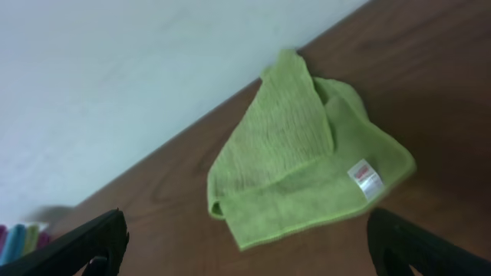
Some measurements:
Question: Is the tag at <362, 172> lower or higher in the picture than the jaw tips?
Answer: In the picture, the tag at <362, 172> appears higher than the jaw tips.

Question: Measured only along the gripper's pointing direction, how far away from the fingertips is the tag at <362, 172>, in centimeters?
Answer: Still 13.7 centimeters.

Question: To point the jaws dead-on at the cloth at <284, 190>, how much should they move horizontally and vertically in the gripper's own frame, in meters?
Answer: Shift 0.046 meters right and 0.104 meters down.

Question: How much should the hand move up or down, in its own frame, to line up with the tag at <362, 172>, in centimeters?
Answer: Go 6.3 centimeters down.

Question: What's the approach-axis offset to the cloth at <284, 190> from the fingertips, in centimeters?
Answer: Around 16.3 centimeters forward.

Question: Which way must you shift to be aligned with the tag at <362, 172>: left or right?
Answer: Right!

